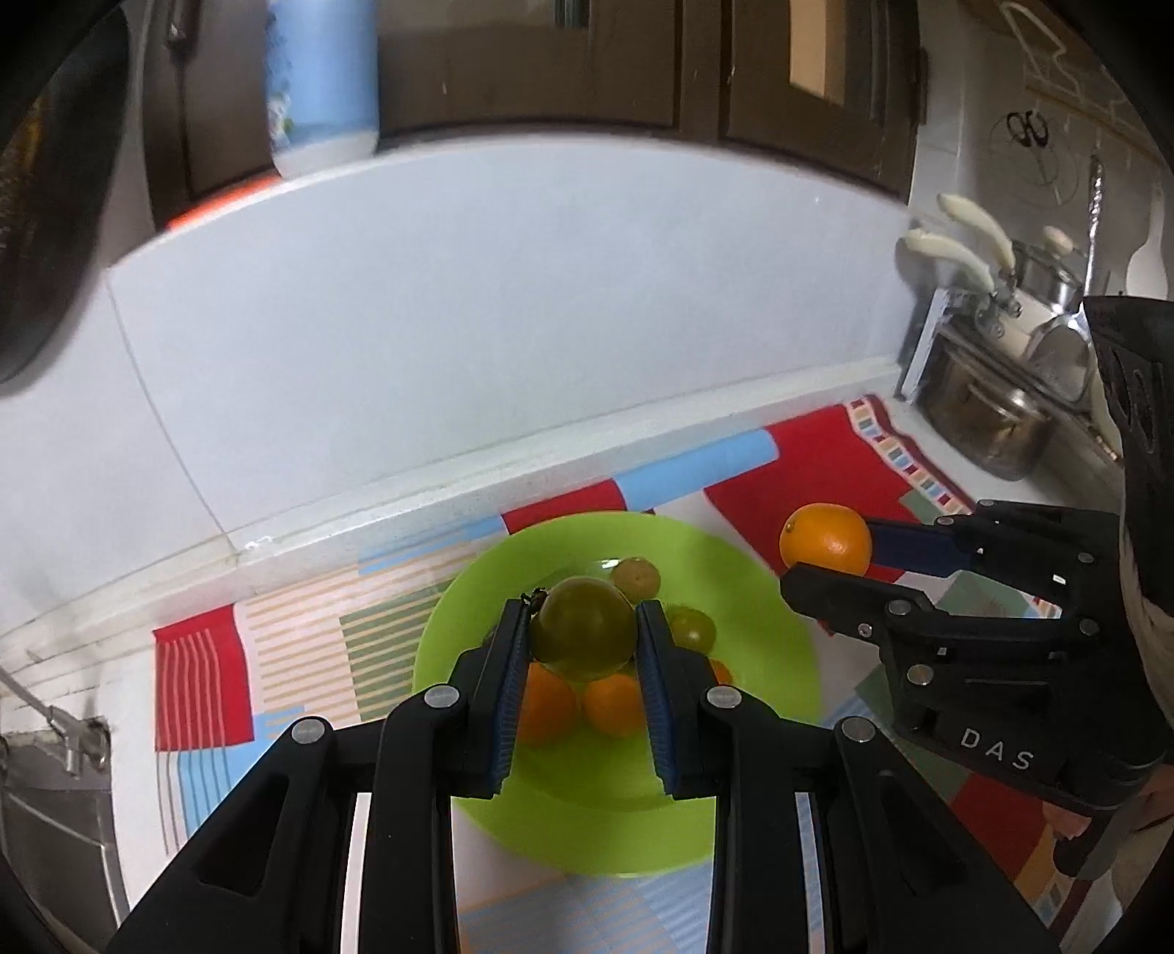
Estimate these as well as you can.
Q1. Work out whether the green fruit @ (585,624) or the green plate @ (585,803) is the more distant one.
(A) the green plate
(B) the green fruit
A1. A

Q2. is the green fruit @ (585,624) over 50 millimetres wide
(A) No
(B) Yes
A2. A

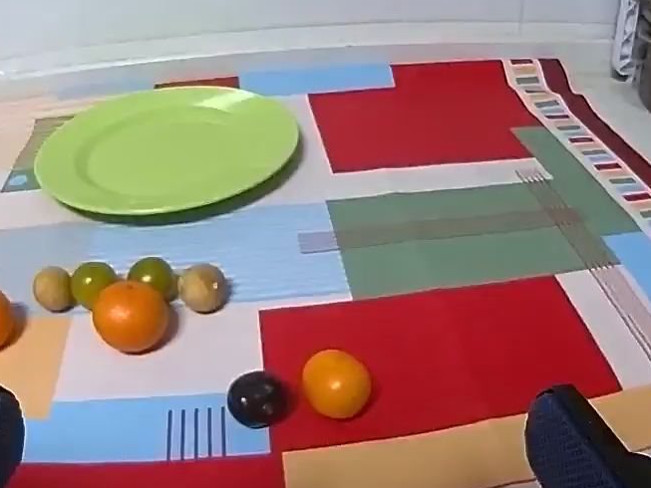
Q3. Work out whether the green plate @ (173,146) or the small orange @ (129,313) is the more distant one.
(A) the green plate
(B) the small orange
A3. A

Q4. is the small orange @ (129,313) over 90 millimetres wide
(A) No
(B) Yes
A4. A

